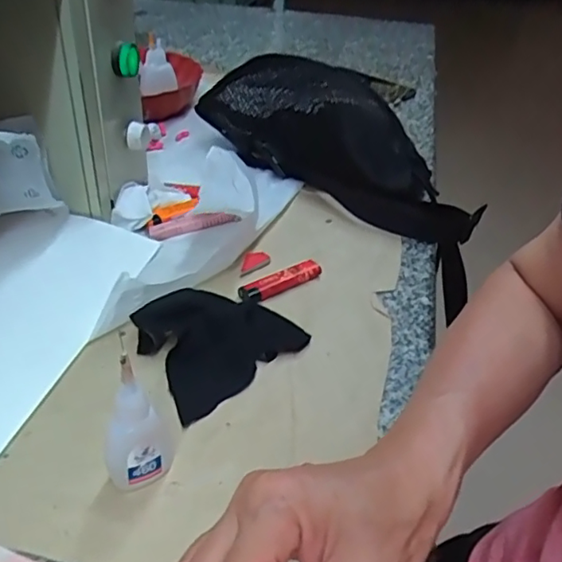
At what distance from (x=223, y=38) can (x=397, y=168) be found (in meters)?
0.70

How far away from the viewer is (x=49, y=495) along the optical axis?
31.8cm

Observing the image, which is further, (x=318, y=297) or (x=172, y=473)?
(x=318, y=297)

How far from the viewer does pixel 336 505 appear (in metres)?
0.21

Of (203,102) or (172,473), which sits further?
(203,102)

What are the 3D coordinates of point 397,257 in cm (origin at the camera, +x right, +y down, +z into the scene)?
(10.9, -2.2, 53.6)

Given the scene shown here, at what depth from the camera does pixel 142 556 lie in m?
0.29

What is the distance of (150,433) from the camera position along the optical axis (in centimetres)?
30.6

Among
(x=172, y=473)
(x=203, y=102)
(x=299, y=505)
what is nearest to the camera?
(x=299, y=505)

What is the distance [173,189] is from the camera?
0.59 m

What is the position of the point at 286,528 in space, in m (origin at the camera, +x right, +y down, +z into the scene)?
(0.002, 0.089, 0.204)

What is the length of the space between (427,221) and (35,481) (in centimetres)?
41.8

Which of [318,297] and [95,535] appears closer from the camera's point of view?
[95,535]

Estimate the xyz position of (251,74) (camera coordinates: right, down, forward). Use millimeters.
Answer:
(-35, -240, 666)

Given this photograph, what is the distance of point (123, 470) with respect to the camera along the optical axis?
313 mm

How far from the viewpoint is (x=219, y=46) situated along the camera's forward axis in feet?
3.62

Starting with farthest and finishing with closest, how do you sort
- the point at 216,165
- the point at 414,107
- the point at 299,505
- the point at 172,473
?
the point at 414,107
the point at 216,165
the point at 172,473
the point at 299,505

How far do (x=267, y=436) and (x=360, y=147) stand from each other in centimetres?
36.7

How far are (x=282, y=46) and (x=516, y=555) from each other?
1116 mm

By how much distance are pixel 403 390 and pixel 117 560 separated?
0.21 metres

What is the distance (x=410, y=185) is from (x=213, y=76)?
1.376 feet

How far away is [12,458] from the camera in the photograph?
335 mm

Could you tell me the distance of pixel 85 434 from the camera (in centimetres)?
34.9
